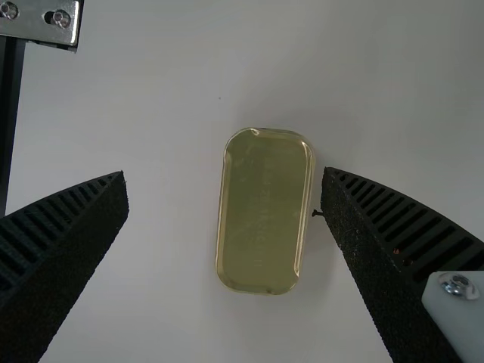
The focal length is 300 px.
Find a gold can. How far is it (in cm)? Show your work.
Position in the image: (268, 172)
Edge pixels: (256, 292), (272, 129)
Apparent span = sqrt((272 - 256)**2 + (292 - 129)**2) = 164 px
Actual span ~ 9.6 cm
Depth = focal length * actual span / apparent span = 300 * 9.6 / 164 = 17.6 cm
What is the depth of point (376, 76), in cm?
21.0
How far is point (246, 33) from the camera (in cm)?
21.3
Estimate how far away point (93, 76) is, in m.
0.226
